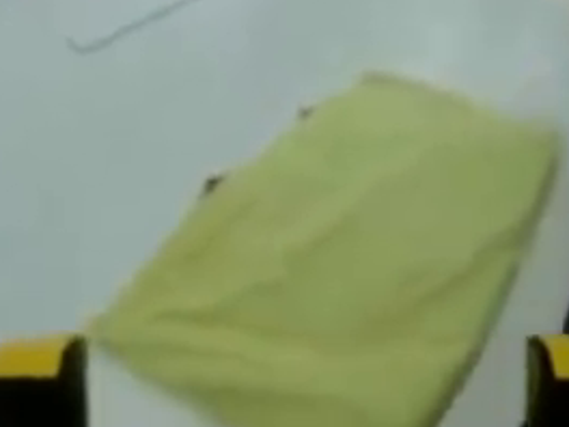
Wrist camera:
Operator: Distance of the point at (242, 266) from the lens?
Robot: 12.0 in.
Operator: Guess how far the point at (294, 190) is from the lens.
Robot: 13.8 in.
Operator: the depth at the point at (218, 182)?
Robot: 14.1 in.
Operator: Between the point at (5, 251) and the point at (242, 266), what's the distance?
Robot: 7.5 in.
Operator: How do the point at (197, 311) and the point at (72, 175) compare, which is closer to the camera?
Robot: The point at (197, 311).
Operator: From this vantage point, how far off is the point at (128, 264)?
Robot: 12.3 in.
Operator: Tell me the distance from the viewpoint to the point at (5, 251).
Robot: 12.4 in.
